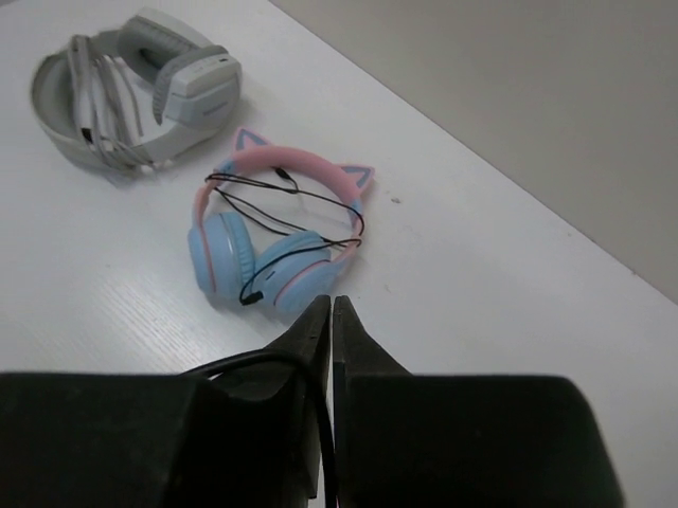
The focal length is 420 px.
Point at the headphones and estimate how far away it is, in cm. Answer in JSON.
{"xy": [295, 270], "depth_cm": 37.3}
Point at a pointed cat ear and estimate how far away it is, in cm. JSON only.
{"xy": [361, 174], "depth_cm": 49.7}
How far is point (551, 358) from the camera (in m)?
0.457
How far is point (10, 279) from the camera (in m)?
0.402
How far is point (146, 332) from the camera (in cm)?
40.1
